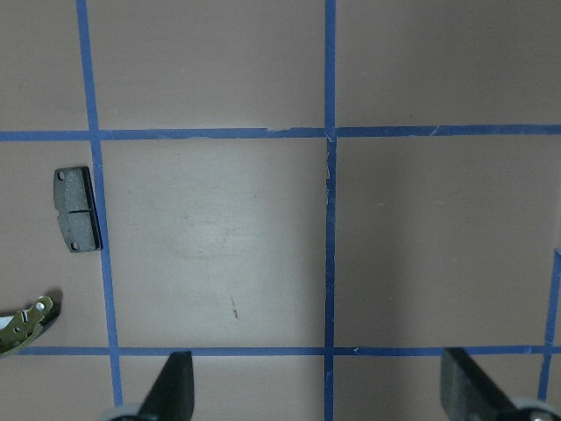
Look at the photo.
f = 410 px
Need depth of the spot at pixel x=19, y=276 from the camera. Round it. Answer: The spot at pixel x=19, y=276 sits about 0.45 meters away.
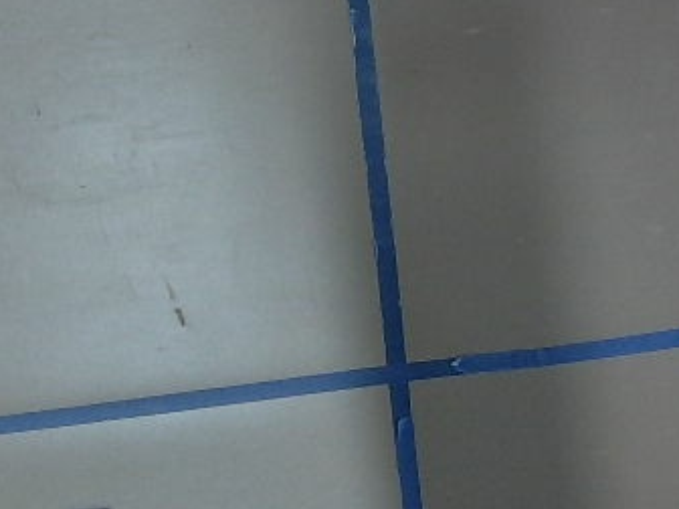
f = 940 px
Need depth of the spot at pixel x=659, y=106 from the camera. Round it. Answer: The spot at pixel x=659, y=106 sits about 0.44 meters away.
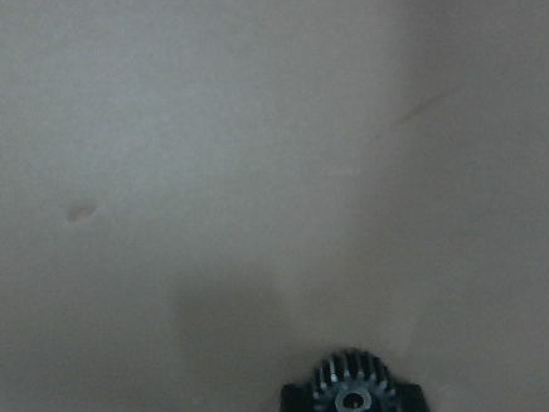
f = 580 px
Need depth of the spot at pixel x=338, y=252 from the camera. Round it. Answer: The spot at pixel x=338, y=252 sits about 0.14 meters away.
